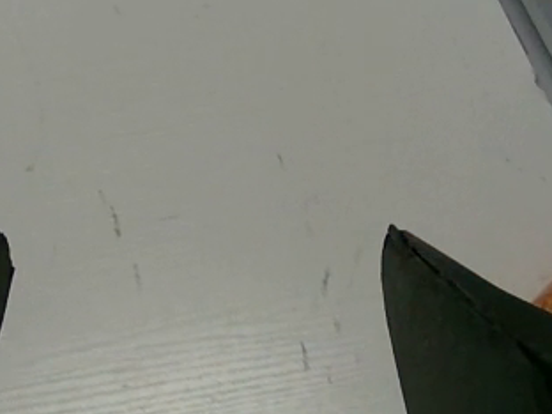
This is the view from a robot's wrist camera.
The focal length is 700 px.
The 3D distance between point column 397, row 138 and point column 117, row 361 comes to 21.1 centimetres.
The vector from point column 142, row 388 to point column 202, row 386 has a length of 3.2 centimetres.
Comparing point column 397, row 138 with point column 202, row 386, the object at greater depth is point column 397, row 138.
